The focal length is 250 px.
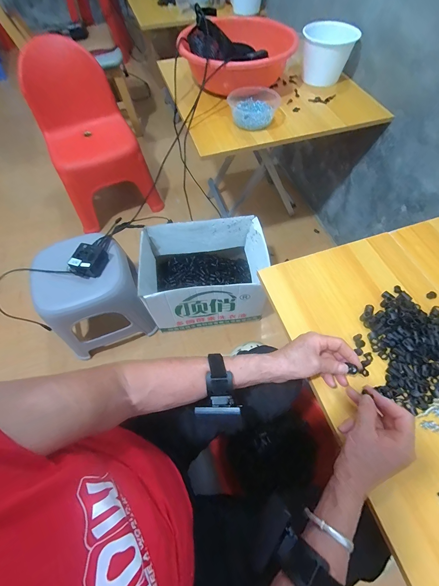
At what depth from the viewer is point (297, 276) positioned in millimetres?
491

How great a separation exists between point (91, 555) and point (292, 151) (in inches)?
63.06

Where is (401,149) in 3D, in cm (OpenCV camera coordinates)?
(55.3, -43.4, 77.2)

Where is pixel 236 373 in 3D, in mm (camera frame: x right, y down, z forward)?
(23, 110, 349)

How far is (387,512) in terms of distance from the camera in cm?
31.6

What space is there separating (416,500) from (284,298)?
1.050 ft

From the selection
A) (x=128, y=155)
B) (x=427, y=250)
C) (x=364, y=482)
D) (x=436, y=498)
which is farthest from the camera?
(x=128, y=155)

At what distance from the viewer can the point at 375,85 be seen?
78.6 centimetres

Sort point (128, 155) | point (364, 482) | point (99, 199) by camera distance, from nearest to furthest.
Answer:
point (364, 482), point (128, 155), point (99, 199)

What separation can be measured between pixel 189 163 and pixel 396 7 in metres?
0.841

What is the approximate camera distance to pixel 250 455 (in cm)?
72.0

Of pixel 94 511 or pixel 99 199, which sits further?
pixel 99 199

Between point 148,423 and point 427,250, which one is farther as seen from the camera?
point 427,250

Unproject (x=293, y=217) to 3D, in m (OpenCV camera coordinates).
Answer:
(0.361, -0.369, 1.238)

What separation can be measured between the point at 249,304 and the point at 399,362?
493 mm

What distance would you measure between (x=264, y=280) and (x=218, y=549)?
0.420 m

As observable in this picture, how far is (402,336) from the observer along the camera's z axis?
1.348ft

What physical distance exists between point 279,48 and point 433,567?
46.14 inches

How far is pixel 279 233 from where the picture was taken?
1252mm

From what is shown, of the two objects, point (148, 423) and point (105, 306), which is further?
point (105, 306)

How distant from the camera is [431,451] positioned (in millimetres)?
349

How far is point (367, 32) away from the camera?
760mm

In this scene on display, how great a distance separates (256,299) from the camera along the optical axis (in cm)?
82.2
